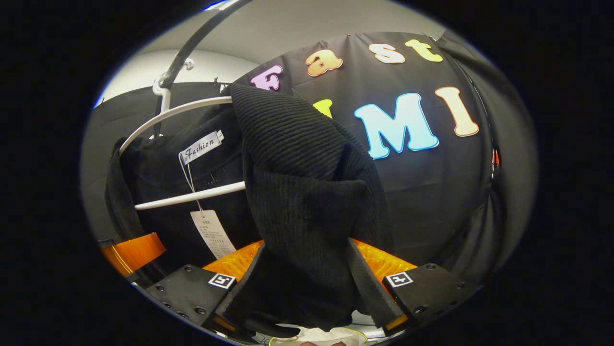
How far from the camera would you say the spot at x=182, y=159 is? Answer: Approximately 4.6 in.
how far away is the spot at x=420, y=175 from the camera in this shot Answer: The spot at x=420, y=175 sits about 20.3 in away.
what depth is the spot at x=217, y=233 at Answer: I'd estimate 5.3 in.
Which is the more distant of the spot at x=211, y=172 and the spot at x=267, y=142? Answer: The spot at x=211, y=172, by depth.
What's the camera-distance offset of the spot at x=399, y=249 beyond the spot at x=239, y=147? Answer: Roughly 17.7 in.
How far would I have to move to get from the spot at x=399, y=249 to the spot at x=420, y=175 in a straight line? Answer: My estimate is 16.7 in.
